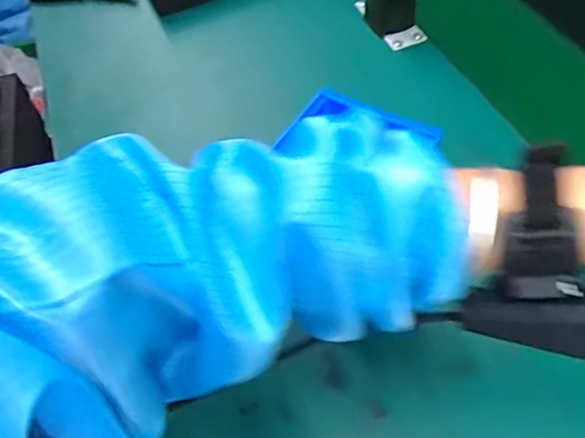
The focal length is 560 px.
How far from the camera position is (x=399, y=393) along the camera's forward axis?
37.0 cm

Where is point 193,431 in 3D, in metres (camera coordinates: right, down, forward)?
(-0.063, 0.135, 0.371)

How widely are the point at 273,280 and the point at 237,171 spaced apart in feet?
0.184

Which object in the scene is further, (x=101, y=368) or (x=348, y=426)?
(x=348, y=426)

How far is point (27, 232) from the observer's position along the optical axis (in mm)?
230

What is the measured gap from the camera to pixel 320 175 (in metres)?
0.236

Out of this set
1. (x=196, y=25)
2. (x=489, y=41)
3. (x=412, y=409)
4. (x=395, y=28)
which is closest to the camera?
(x=412, y=409)

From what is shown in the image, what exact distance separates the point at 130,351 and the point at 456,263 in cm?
14.5

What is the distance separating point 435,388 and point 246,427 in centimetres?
12.6

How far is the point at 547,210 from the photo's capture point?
22.7cm

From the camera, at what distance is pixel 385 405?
37.1 centimetres

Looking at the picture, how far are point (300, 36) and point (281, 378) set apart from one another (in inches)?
15.54

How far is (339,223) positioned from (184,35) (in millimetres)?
469

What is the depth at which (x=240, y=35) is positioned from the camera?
61.7 centimetres

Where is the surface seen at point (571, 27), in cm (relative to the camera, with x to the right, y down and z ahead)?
(54.3, -37.3, 103.2)

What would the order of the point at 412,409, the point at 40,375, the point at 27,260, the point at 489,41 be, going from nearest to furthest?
the point at 40,375, the point at 27,260, the point at 412,409, the point at 489,41

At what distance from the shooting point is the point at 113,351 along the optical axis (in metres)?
0.234

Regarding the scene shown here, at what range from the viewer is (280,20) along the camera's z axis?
2.061 ft

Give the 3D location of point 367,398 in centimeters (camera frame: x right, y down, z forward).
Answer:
(5.0, 11.8, 37.4)

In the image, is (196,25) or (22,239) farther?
(196,25)

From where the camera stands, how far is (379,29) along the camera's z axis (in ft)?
1.909

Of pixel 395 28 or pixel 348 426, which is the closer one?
pixel 348 426

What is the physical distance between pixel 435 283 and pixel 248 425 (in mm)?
188
